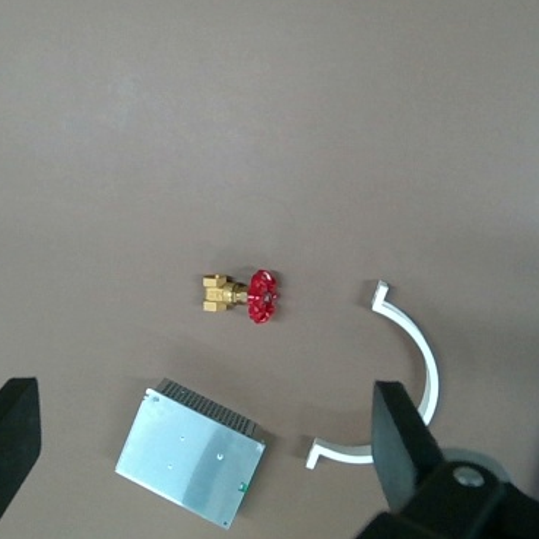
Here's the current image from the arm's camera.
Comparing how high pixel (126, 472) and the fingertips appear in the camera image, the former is lower.
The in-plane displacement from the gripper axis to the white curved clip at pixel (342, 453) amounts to 11 cm to the right and 22 cm down.
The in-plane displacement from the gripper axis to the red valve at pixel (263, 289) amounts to 3 cm to the right and 6 cm down.
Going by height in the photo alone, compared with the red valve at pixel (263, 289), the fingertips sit lower.
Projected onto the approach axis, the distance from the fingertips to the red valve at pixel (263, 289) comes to 38 cm.
